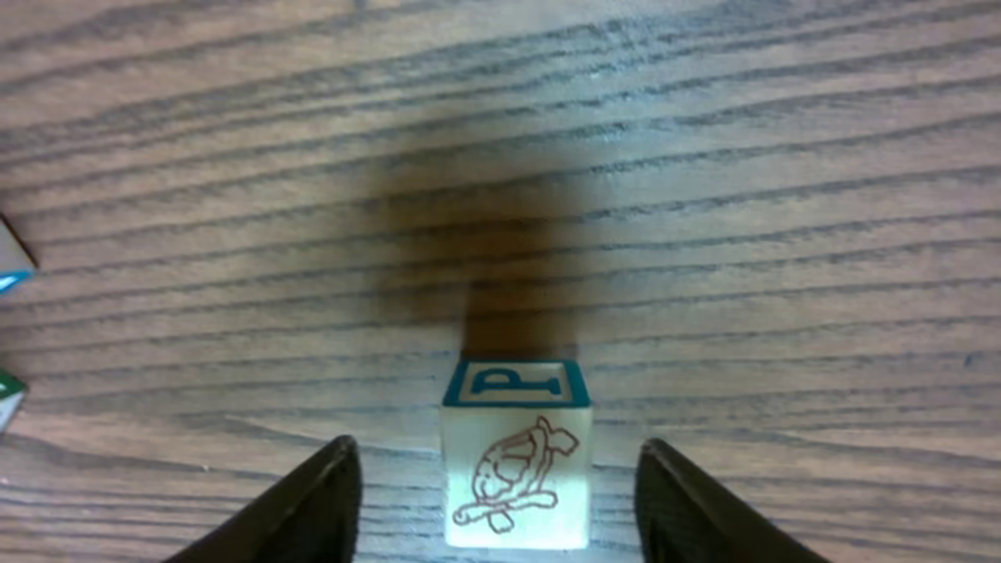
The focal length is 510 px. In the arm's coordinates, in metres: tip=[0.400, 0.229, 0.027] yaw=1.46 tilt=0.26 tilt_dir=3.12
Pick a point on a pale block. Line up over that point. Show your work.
Pale block: at (516, 407)
Spot straight below the gripper: (495, 459)
Gap right in the picture ≈ 0.005 m
Gap up in the picture ≈ 0.011 m
Picture right, in the arm's axes = (cos(yaw), sin(yaw)) = (cos(1.46), sin(1.46)) = (0.111, 0.994)
Picture up, in the arm's axes = (-sin(yaw), cos(yaw)) = (-0.994, 0.111)
Move = gap right · picture right + gap up · picture up = 0.005 · (0.111, 0.994) + 0.011 · (-0.994, 0.111) = (-0.010, 0.006) m
Target = tip + move = (0.400, 0.229) + (-0.010, 0.006) = (0.390, 0.235) m
Distance to move = √((-0.010)² + 0.006²) = 0.012 m
Lined up already (within 0.02 m)? 0.012 < 0.02, so yes
